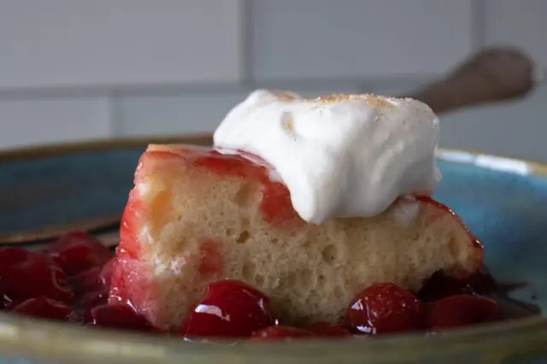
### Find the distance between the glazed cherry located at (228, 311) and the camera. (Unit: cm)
Approx. 28.4 centimeters.

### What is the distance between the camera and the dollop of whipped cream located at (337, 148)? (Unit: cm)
Approx. 30.2 centimeters.

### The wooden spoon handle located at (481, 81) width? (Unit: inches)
Approx. 0.7 inches.

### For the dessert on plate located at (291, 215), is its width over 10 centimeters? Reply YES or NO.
NO.

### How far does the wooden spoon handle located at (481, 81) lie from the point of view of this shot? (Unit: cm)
Approx. 43.6 centimeters.

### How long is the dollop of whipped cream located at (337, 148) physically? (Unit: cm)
Approx. 5.5 centimeters.

